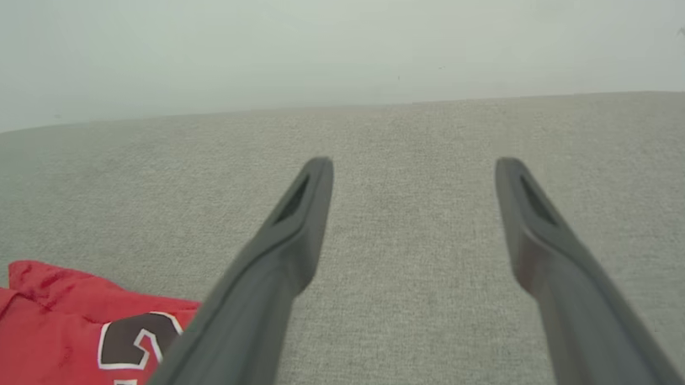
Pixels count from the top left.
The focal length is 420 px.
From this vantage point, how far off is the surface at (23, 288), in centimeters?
30.5 cm

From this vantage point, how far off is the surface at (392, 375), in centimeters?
23.4 cm

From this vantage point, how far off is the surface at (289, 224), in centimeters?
8.7 cm

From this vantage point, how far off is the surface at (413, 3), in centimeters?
56.1 cm

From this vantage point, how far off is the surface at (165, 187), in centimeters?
41.8 cm

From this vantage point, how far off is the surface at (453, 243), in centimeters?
28.9 cm

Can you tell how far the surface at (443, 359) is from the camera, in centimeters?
23.2 cm

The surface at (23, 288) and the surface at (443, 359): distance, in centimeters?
27.4 cm

